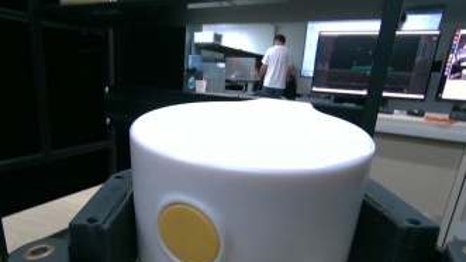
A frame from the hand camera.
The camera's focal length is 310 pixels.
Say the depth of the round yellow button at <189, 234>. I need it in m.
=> 0.06 m
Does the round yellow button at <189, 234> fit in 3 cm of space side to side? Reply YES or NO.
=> YES
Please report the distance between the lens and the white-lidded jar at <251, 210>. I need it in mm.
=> 55 mm
